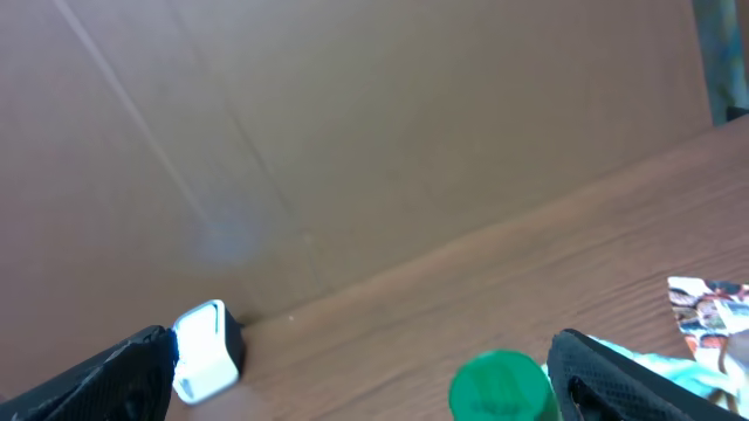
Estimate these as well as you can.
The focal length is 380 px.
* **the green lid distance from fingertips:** 18.9 cm
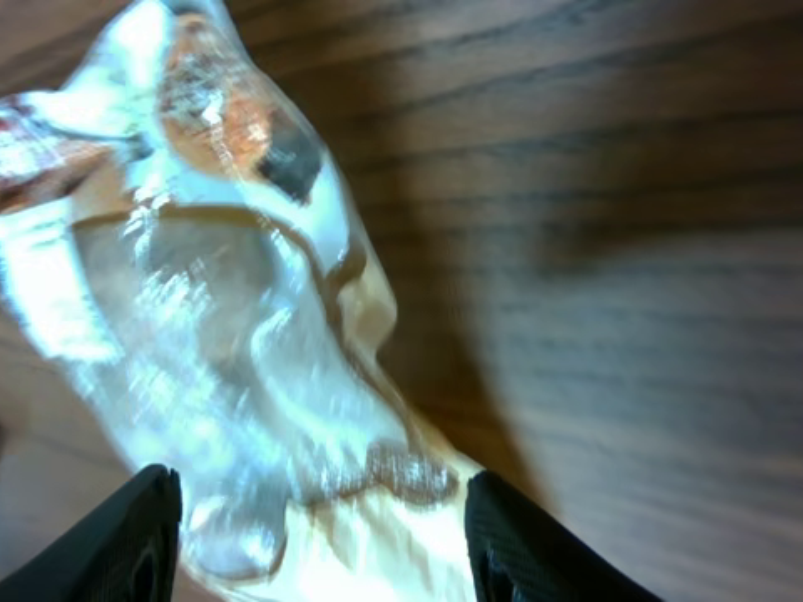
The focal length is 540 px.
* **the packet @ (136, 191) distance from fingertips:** 7.1 cm
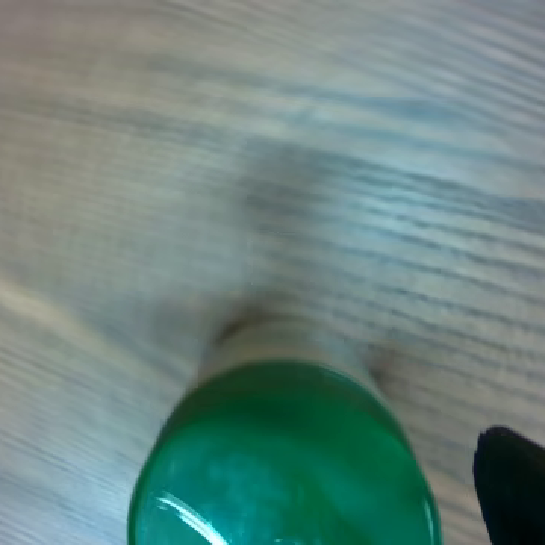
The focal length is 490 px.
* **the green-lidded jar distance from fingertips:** 1.1 cm
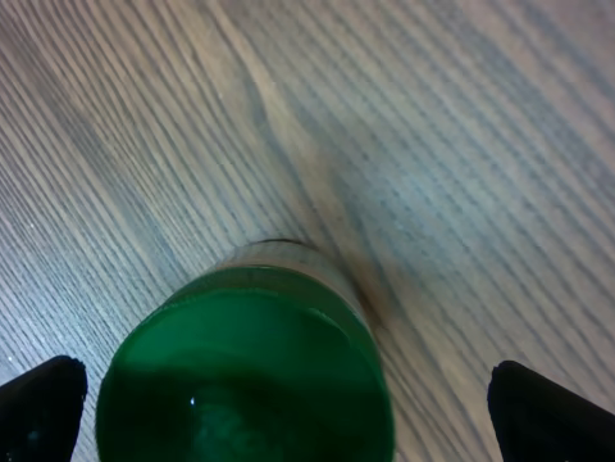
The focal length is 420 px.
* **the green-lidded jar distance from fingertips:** 1.3 cm
